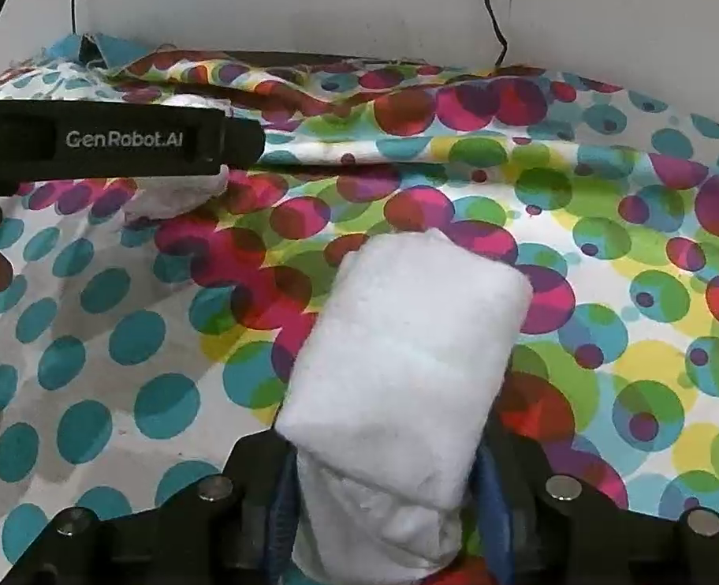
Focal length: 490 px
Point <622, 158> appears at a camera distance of seventeen centimetres.
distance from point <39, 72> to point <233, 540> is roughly forty-five centimetres
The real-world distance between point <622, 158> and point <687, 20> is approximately eleven centimetres.
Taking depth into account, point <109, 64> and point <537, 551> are forty-one centimetres apart.
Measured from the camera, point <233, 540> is seven centimetres away.
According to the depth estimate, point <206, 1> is thirty-two centimetres from the camera.
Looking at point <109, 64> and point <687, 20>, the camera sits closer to point <687, 20>.
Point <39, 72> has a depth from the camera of thirty-four centimetres.
